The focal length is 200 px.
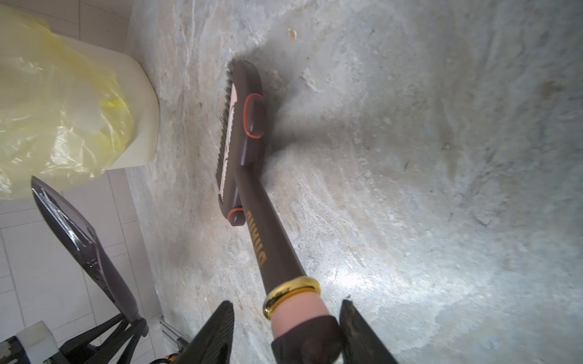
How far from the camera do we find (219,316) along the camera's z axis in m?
0.080

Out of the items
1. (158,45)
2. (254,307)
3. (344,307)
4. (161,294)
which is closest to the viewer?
(344,307)

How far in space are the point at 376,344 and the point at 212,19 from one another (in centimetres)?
32.8

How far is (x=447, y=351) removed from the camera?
14.1 cm

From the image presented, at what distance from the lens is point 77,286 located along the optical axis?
25.74 inches

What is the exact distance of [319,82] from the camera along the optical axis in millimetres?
170

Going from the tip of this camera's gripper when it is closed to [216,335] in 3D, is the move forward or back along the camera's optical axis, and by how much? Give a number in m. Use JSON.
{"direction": "back", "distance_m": 0.023}

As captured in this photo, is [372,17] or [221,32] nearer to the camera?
[372,17]

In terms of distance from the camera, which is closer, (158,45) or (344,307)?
(344,307)

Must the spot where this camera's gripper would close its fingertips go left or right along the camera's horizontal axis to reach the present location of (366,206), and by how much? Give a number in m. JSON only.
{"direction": "right", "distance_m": 0.068}

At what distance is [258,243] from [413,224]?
10.8 centimetres

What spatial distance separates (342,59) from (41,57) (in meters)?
0.414

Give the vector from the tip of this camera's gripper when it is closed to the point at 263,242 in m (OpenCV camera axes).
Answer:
(-0.009, -0.027, 0.020)

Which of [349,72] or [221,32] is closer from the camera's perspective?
[349,72]

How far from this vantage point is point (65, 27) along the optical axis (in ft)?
1.493

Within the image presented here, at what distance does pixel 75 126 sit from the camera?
0.312 m

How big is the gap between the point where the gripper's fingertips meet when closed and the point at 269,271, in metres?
0.018

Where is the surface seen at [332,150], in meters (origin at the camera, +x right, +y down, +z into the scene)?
(0.044, -0.037, 0.173)

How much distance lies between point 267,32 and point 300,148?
0.362ft

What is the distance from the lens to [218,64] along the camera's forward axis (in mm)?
257

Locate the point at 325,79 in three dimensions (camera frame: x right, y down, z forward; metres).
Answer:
(0.036, -0.089, 0.166)

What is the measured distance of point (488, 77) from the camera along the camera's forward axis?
0.348 ft

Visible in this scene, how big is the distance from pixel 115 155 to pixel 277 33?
36.8cm

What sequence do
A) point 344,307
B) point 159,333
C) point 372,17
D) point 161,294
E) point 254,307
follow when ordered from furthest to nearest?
point 159,333, point 161,294, point 254,307, point 372,17, point 344,307

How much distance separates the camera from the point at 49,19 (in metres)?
0.433

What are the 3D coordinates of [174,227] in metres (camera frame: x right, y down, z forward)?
(-0.247, 0.065, 0.474)

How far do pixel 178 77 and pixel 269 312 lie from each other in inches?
14.57
